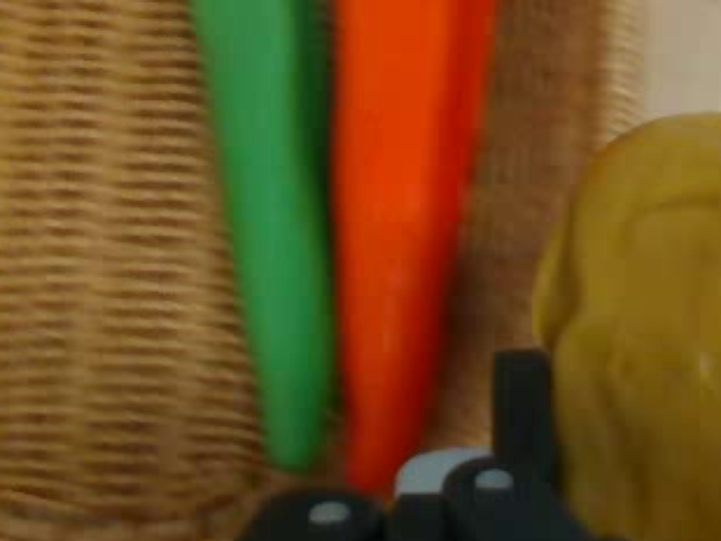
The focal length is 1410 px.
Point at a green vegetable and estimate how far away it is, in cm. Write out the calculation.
Position in the image: (257, 26)
Edges: (208, 87), (325, 68)
Size in the image = √((325 - 208)² + (87 - 68)²) = 119 px
Actual size ≈ 2.9 cm
Distance from the camera = focal length × actual size / size in the image = 1410 × 2.9 / 119 = 34.4 cm
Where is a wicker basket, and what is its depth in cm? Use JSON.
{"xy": [5, 455], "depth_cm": 35.5}
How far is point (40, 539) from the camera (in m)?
0.348
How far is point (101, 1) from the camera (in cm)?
39.0
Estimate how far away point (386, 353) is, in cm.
32.8
